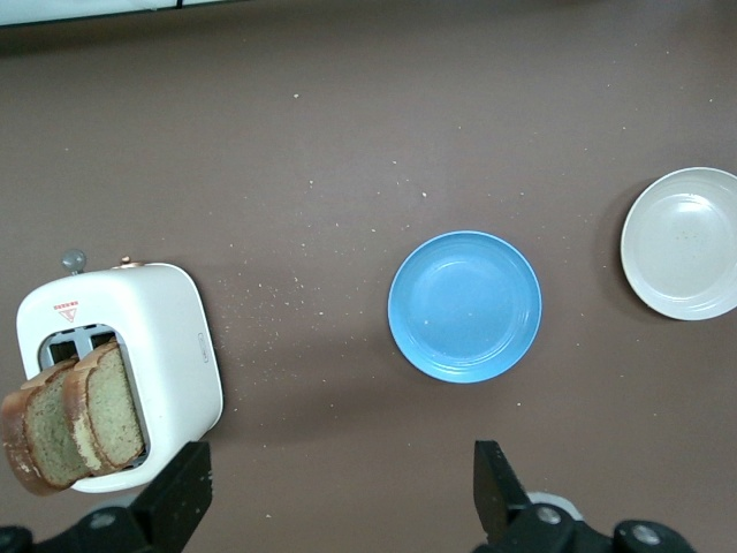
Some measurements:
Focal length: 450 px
| three-part gripper move to the slice at (42, 454) (inches) | 11 to the left, 4 down, 8 forward |
| tool tip to the toaster at (144, 304) (inches) | 14 |
| the blue plate at (464, 296) sideways correction (inches) | 5 to the right |
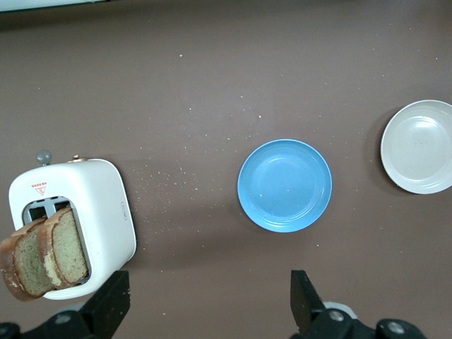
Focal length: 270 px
| three-part gripper move to the toaster at (88, 183) (inches) | 9 to the left, 1 up, 11 forward |
| tool tip to the blue plate at (284, 185) (inches) | 18 |
| the slice at (61, 254) sideways correction (inches) | 9 to the left |
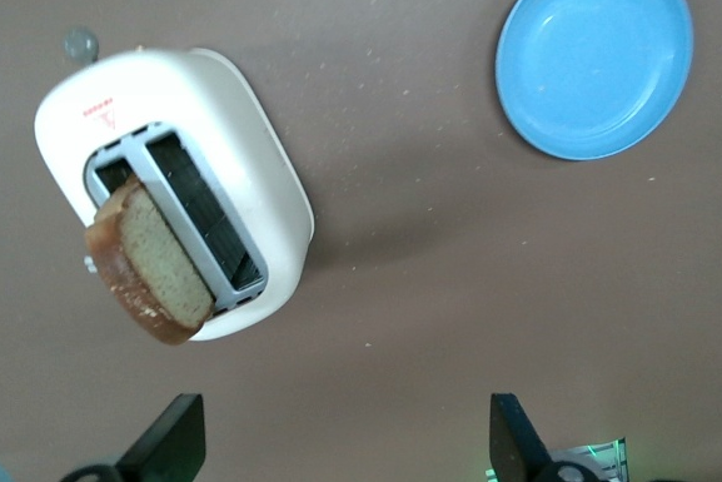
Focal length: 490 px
| three-part gripper move to the toaster at (173, 118) (inches) | 5 to the left, 5 up, 7 forward |
| tool tip to the bread slice at (143, 264) (inches) | 8 |
